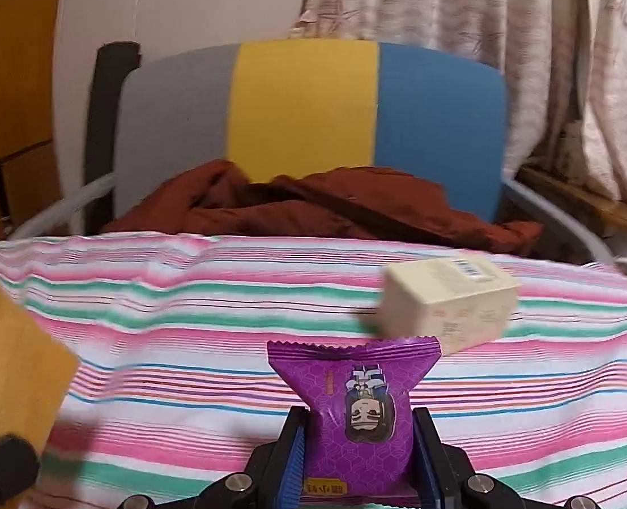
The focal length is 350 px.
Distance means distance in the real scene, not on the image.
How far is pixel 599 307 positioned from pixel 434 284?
24.6 centimetres

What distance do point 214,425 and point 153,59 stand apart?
1222mm

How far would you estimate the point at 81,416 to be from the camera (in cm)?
16.8

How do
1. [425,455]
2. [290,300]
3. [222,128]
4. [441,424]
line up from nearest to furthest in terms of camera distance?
1. [425,455]
2. [441,424]
3. [290,300]
4. [222,128]

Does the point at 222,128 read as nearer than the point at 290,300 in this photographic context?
No

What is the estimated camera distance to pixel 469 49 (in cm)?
89.7

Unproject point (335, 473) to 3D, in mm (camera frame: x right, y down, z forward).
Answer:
(5, 62, 85)

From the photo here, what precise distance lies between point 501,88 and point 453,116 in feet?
0.655

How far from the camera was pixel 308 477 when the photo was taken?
0.285ft

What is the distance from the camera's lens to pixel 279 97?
0.839 metres

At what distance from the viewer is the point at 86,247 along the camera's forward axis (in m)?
0.389

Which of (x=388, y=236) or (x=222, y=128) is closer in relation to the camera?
(x=388, y=236)

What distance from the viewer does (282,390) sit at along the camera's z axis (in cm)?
19.0

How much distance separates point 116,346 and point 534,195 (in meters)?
0.931

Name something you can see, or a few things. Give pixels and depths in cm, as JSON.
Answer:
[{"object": "cream carton", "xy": [449, 304], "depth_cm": 20.0}, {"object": "rust-red jacket", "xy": [325, 206], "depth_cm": 50.3}, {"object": "purple snack packet", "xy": [359, 410], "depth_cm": 9.5}]

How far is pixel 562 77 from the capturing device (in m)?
0.842

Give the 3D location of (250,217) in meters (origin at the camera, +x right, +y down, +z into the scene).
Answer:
(-0.088, -0.054, 0.482)

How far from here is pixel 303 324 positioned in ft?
0.820
